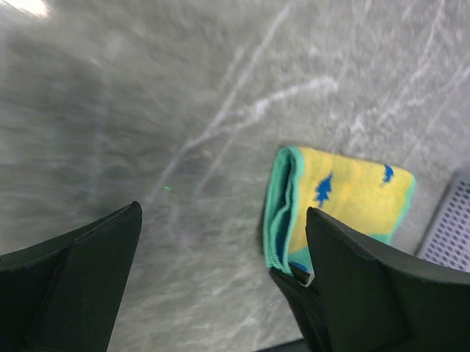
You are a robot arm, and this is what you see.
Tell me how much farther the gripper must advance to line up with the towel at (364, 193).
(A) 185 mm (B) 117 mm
B
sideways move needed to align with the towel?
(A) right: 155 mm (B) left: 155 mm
A
